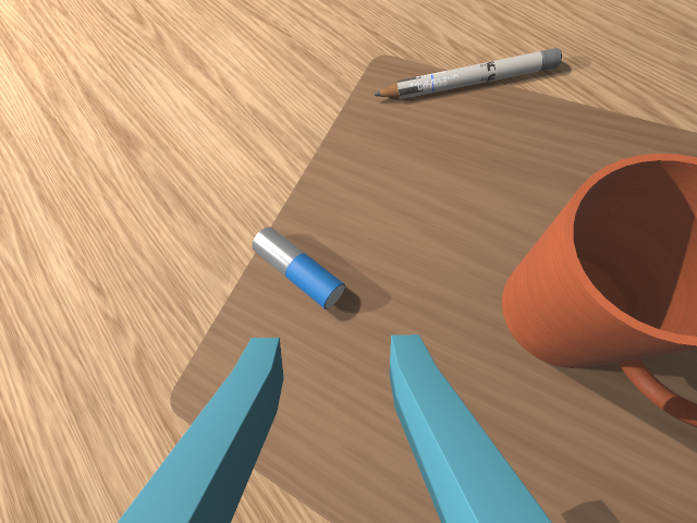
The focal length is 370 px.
Question: Left or right: which way must the jaws travel to line up with the battery at pixel column 298, row 267? Use a full sentence.
Answer: In this image, the battery at pixel column 298, row 267 sits on the gripper's left.

Question: what correction lines the end effector up with the marker at pixel column 474, row 74? horizontal and vertical
No need to be exact. Use a full sentence.
Answer: Aiming the tool tip at the marker at pixel column 474, row 74 without moving forward requires 104mm to the right and 93mm up.

Question: How far do I need to slide sideways to line up with pixel column 333, row 279? No need to be exact. Use a full sentence.
Answer: The TCP must translate sideways to align with pixel column 333, row 279, by 3mm to the left.

Question: Relative to the gripper, how far over to the left or right is the mug at pixel column 625, row 265? No need to be exact. Use a full sentence.
Answer: Lining my fingers up with the mug at pixel column 625, row 265 takes a sideways move of 161mm to the right.

Question: Along the gripper's pointing direction, how far is the fingertip plane from the battery at pixel column 298, row 267? No need to be exact. Use a full sentence.
Answer: The forward offset of the battery at pixel column 298, row 267 from the gripper's fingertips along the tool axis is 121mm.

Question: is the gripper right of pixel column 675, row 288
True or false?
Answer: false

Question: Camera view: pixel column 50, row 303 left or right of the gripper? Use a full sentence.
Answer: In the photo, pixel column 50, row 303 is found to the left of the gripper.

Question: fingertips to the mug at pixel column 625, row 265, forward component along the gripper's axis only? No need to be exact. Use a full sentence.
Answer: Along where the gripper points, the separation between its tips and the mug at pixel column 625, row 265 is 84mm.

